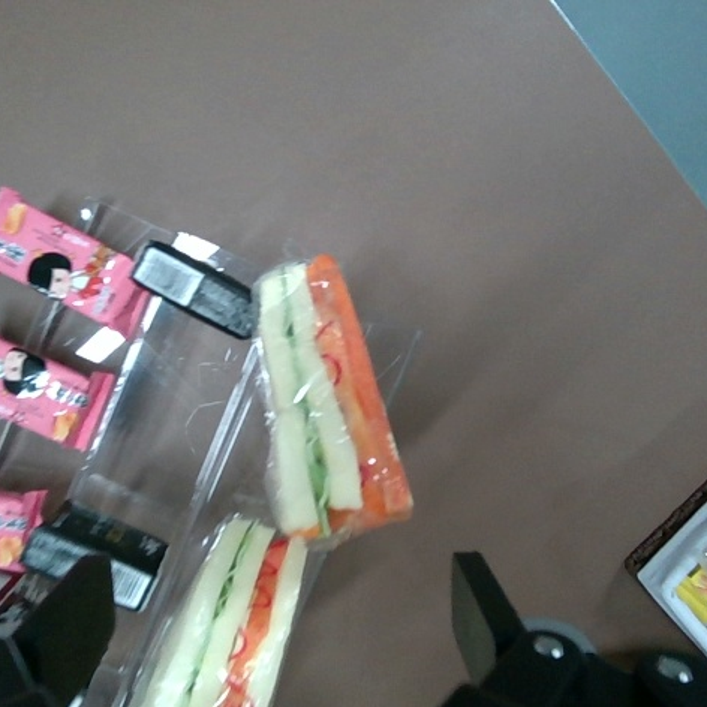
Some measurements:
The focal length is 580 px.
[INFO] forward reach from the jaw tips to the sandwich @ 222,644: 10.7 centimetres
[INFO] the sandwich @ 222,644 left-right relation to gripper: left
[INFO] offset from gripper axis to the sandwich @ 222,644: 3.9 centimetres to the left, then 9.7 centimetres down
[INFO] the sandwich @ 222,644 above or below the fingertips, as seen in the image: below
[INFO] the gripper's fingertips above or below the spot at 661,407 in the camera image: below
